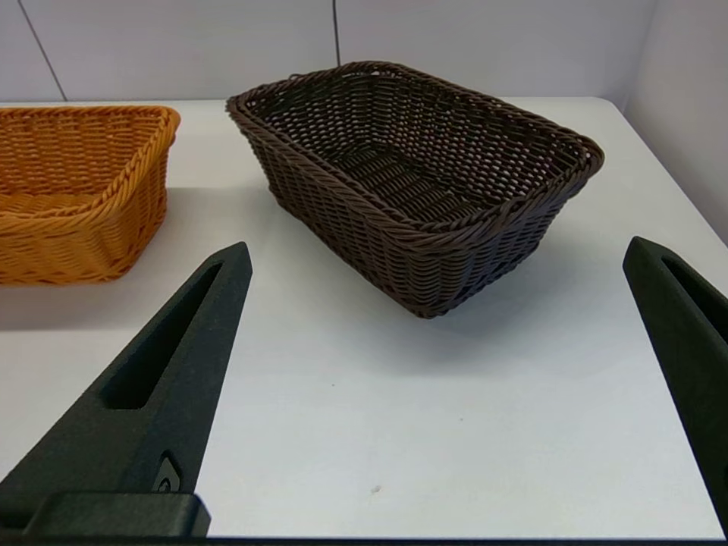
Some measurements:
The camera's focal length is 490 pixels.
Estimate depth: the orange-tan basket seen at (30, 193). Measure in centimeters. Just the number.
54.2

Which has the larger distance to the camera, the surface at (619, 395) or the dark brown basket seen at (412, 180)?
dark brown basket seen at (412, 180)

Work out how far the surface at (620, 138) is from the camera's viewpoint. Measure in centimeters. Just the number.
59.0

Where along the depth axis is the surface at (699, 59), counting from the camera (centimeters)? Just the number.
50.5

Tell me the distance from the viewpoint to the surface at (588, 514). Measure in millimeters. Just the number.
254

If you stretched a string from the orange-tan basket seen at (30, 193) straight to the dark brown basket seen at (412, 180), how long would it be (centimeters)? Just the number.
40.9

